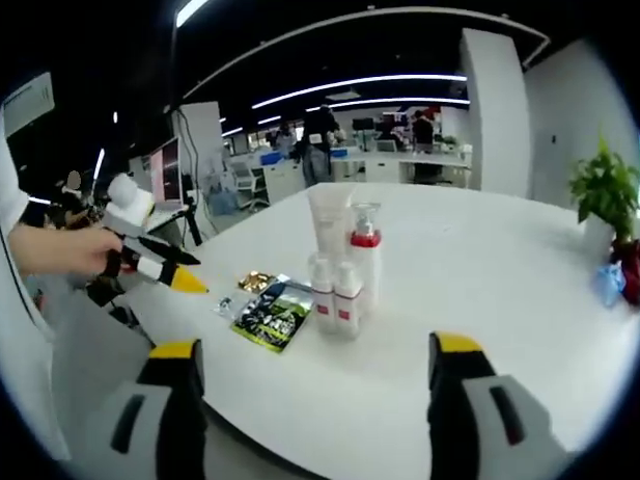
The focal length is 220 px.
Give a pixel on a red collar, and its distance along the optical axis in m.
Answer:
(366, 240), 0.267 m

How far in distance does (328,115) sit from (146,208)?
247.8 cm

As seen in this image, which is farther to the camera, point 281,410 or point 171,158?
point 171,158

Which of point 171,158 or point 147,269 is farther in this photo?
point 171,158

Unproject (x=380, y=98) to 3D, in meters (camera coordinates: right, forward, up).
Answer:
(1.498, 4.401, 3.492)

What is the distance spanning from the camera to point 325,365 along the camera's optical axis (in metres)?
0.243

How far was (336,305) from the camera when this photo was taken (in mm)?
255

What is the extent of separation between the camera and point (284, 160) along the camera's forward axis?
3088 millimetres

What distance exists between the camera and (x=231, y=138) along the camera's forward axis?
4.658 m

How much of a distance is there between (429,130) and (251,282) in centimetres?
414.9

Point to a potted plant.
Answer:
(606, 192)

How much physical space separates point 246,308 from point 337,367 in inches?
7.75

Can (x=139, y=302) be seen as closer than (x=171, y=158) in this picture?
Yes

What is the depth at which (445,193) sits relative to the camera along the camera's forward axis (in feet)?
2.830

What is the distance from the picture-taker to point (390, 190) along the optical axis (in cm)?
97.3

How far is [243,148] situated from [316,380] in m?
5.419

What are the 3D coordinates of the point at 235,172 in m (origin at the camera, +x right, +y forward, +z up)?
(-1.453, 3.460, 1.166)

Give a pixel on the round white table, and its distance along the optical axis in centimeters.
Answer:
(483, 274), 34.0 centimeters

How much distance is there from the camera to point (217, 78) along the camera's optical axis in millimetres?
2979

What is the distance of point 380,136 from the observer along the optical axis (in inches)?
161.36

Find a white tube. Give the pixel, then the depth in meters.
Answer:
(328, 225), 0.290 meters
